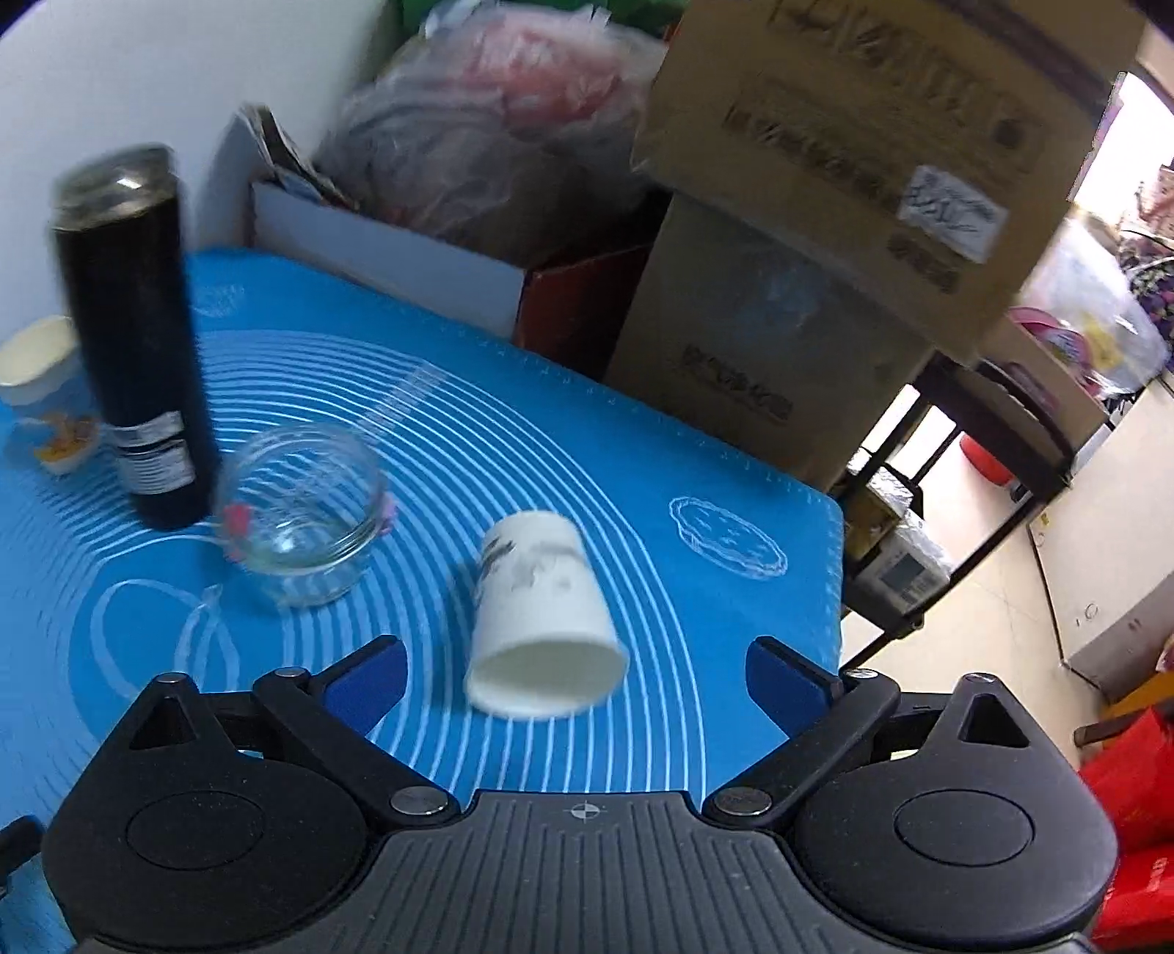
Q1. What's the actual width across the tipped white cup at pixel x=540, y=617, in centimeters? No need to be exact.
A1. 6 cm

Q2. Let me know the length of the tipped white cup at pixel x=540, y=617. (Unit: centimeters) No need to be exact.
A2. 10 cm

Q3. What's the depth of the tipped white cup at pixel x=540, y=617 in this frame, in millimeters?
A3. 208 mm

